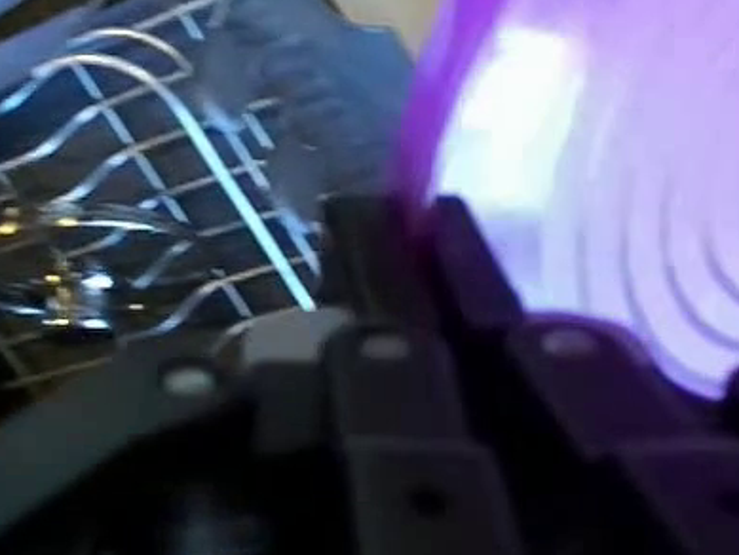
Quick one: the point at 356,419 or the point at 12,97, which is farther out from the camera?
The point at 12,97
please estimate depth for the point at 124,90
~0.673 meters
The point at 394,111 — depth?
~0.698 meters
